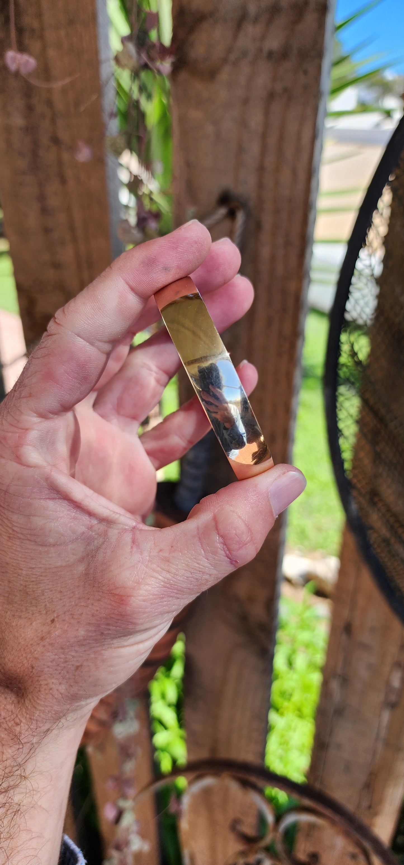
Looking at the d shape bangle near 214,378 and the spot at 50,137, what sits nearer the lens is the d shape bangle near 214,378.
As far as I can tell, the spot at 49,722 is 22 centimetres from the camera.
The picture puts the spot at 40,37 at a depth of 27 centimetres.
The spot at 211,41 lies at roughly 26 centimetres from the camera.
Going straight from the spot at 49,722 to the d shape bangle near 214,378 covers 13 centimetres.
The real-world distance between the spot at 211,41 and the spot at 50,137 is approximately 8 centimetres.
